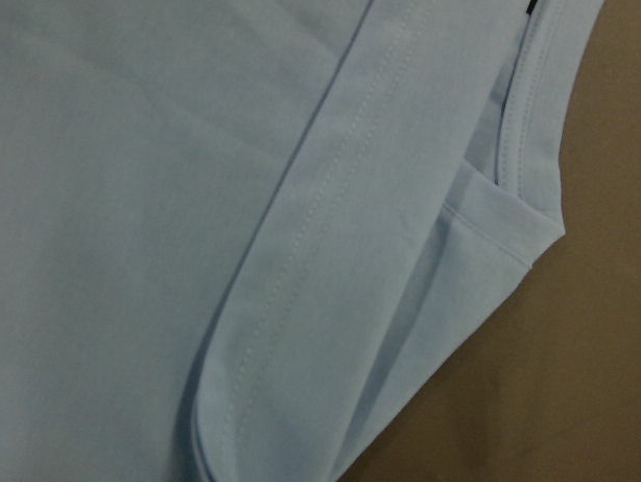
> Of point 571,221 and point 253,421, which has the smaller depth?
The nearer one is point 253,421.
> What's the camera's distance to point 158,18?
6.3 inches, roughly.
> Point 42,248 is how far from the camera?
Roughly 5.8 inches from the viewpoint.
